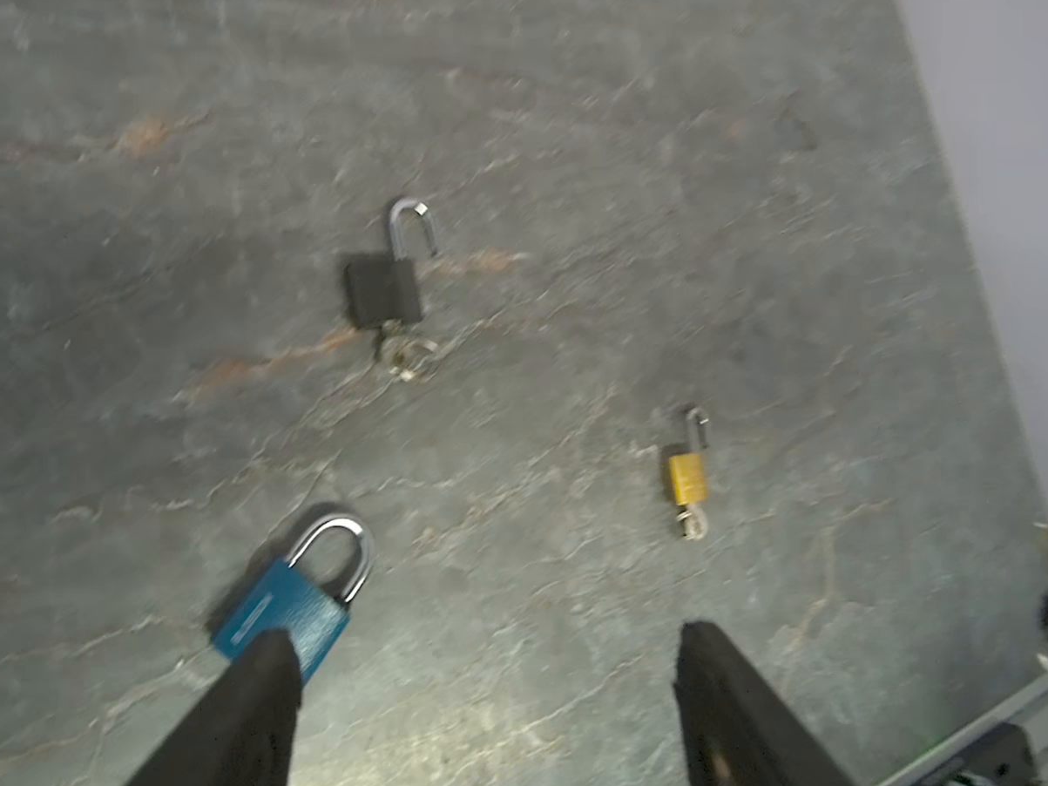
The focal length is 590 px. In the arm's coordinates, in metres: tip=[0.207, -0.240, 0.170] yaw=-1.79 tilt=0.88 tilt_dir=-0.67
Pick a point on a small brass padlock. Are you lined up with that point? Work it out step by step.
Small brass padlock: pixel (685, 465)
Going straight down, the gripper lands at: (290, 589)
Error right in the picture ≈ 0.207 m
Error up in the picture ≈ 0.048 m
Picture right, in the arm's axes = (cos(yaw), sin(yaw)) = (cos(-1.79), sin(-1.79)) = (-0.217, -0.976)
Picture up, in the arm's axes = (-sin(yaw), cos(yaw)) = (0.976, -0.217)
Move = error right × picture right + error up × picture up = 0.207 × (-0.217, -0.976) + 0.048 × (0.976, -0.217) = (0.002, -0.212) m
Target = tip + move = (0.207, -0.240) + (0.002, -0.212) = (0.209, -0.452) m
Length of the move = √(0.002² + (-0.212)²) = 0.212 m
Lined up (within 0.02 m)? 0.212 ≥ 0.02, so no
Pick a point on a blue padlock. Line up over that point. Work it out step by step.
Blue padlock: pixel (284, 600)
Going straight down, the gripper lands at: (290, 589)
Error right in the picture ≈ -0.002 m
Error up in the picture ≈ -0.004 m
Picture right, in the arm's axes = (cos(yaw), sin(yaw)) = (cos(-1.79), sin(-1.79)) = (-0.217, -0.976)
Picture up, in the arm's axes = (-sin(yaw), cos(yaw)) = (0.976, -0.217)
Move = error right × picture right + error up × picture up = -0.002 × (-0.217, -0.976) + (-0.004) × (0.976, -0.217) = (-0.003, 0.003) m
Target = tip + move = (0.207, -0.240) + (-0.003, 0.003) = (0.204, -0.237) m
Length of the move = √((-0.003)² + 0.003²) = 0.004 m
Lined up already (within 0.02 m)? 0.004 < 0.02, so yes
